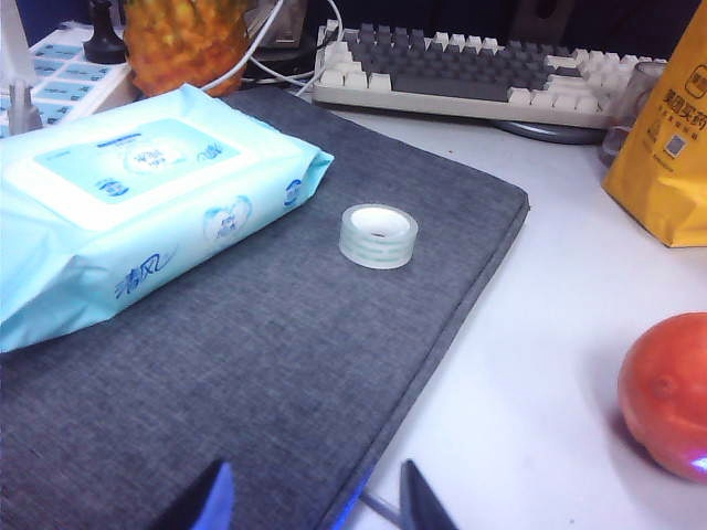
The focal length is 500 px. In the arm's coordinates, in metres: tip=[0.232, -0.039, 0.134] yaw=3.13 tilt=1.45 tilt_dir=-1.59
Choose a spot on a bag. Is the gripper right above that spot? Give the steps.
Bag: at (656, 179)
Where the gripper would land: below the picture
Error right in the picture ≈ 0.240 m
Error up in the picture ≈ 0.308 m
Picture right, in the arm's axes = (cos(yaw), sin(yaw)) = (cos(3.13), sin(3.13)) = (-1.000, 0.012)
Picture up, in the arm's axes = (-sin(yaw), cos(yaw)) = (-0.012, -1.000)
Move = error right × picture right + error up × picture up = 0.240 × (-1.000, 0.012) + 0.308 × (-0.012, -1.000) = (-0.244, -0.305) m
Target = tip + move = (0.232, -0.039) + (-0.244, -0.305) = (-0.012, -0.344) m
Length of the move = √((-0.244)² + (-0.305)²) = 0.391 m
Lined up (within 0.02 m)? 0.391 ≥ 0.02, so no
